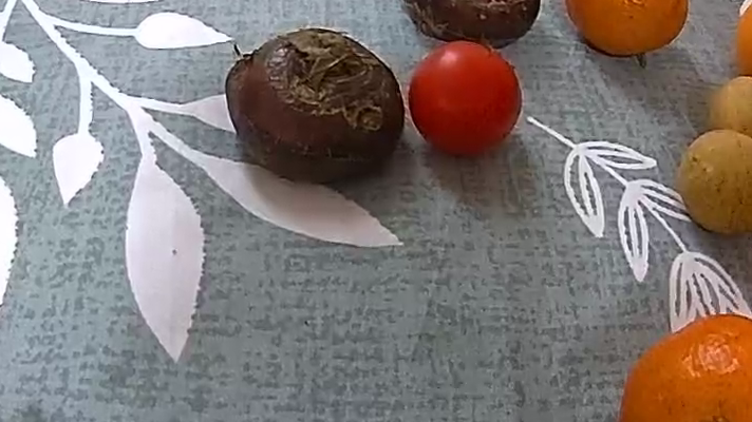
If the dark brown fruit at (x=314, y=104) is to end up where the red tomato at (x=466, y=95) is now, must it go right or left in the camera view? right
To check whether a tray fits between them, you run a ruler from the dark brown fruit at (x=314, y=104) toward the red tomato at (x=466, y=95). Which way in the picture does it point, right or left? right
